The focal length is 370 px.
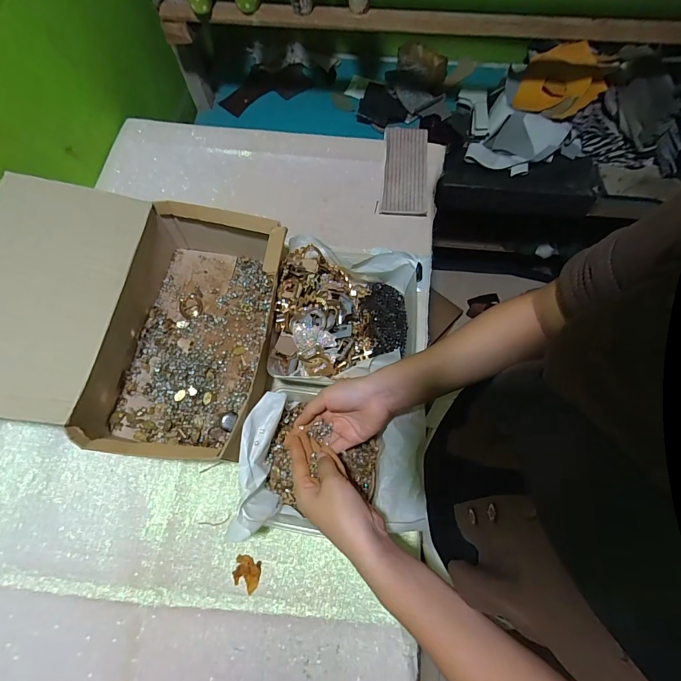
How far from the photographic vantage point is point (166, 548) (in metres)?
0.471

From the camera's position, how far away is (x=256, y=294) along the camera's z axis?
0.589 m

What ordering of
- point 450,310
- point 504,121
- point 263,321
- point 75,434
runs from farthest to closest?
point 450,310 > point 504,121 > point 263,321 > point 75,434

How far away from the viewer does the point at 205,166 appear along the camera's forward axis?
2.257 feet

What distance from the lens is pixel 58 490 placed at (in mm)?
491

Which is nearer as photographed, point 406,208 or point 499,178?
point 406,208

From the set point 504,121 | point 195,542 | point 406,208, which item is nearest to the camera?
point 195,542

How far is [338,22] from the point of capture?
26.01 inches

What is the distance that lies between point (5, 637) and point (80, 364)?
0.328 metres

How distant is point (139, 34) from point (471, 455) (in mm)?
937

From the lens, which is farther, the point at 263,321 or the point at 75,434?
the point at 263,321

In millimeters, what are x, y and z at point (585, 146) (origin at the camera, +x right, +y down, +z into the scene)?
(537, -425, 808)

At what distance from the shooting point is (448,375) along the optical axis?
40.2 cm

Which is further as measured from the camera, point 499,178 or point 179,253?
point 499,178

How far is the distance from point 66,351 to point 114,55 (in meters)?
0.567

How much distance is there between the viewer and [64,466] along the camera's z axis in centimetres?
49.8

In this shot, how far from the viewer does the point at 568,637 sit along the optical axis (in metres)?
0.201

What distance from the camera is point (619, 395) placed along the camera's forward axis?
20.7 centimetres

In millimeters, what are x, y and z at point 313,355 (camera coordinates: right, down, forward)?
(-36, 20, 493)

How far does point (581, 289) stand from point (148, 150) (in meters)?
0.720

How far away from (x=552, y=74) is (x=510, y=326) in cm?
71.1

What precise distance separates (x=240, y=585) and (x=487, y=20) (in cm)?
94.2

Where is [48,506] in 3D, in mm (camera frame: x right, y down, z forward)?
(-379, 216, 485)
